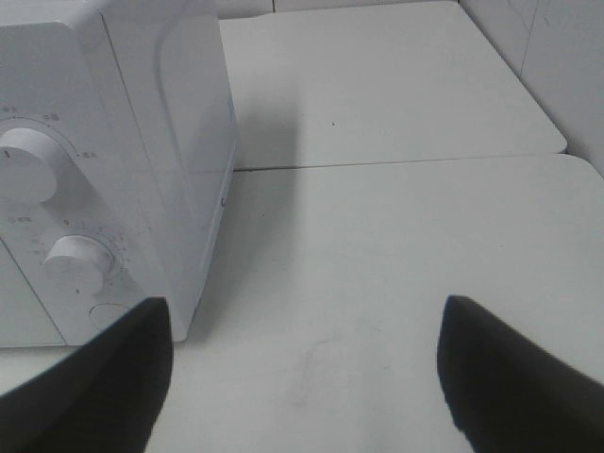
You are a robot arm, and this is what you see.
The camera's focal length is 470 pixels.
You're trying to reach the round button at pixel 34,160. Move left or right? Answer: left
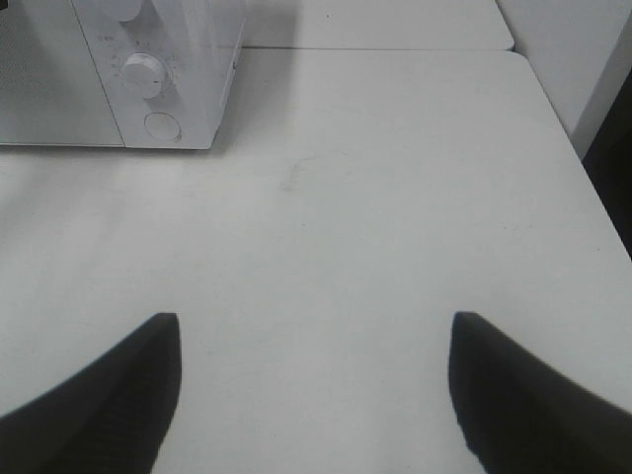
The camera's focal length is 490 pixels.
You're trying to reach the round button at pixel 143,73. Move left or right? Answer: left
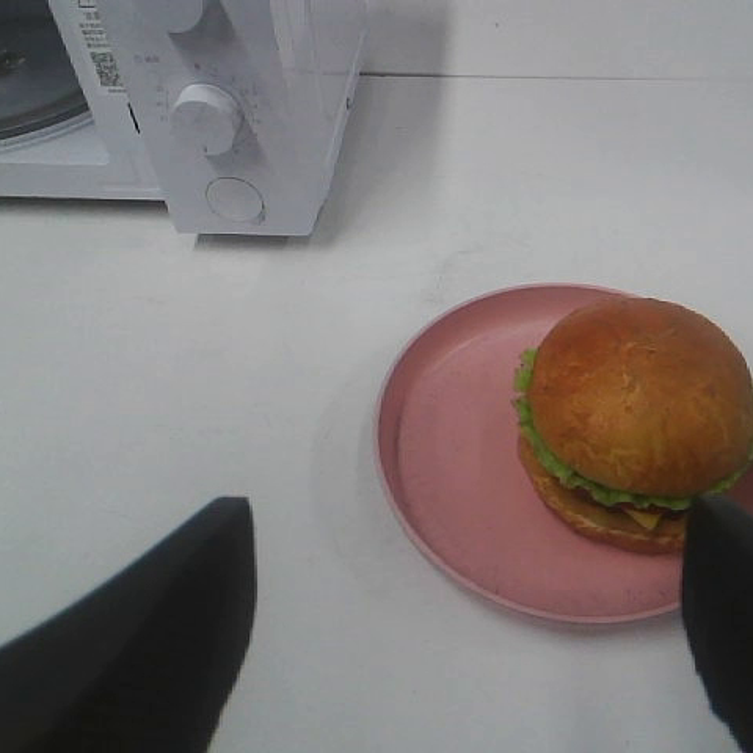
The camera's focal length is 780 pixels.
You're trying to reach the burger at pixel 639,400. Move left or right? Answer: right
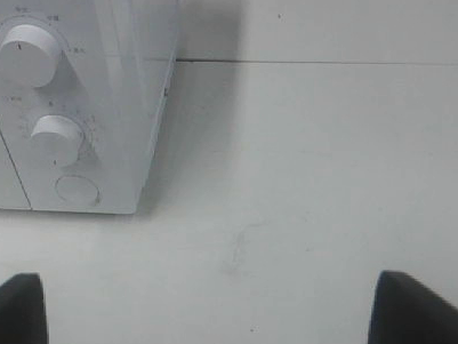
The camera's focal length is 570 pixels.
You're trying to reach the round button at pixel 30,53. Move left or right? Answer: left
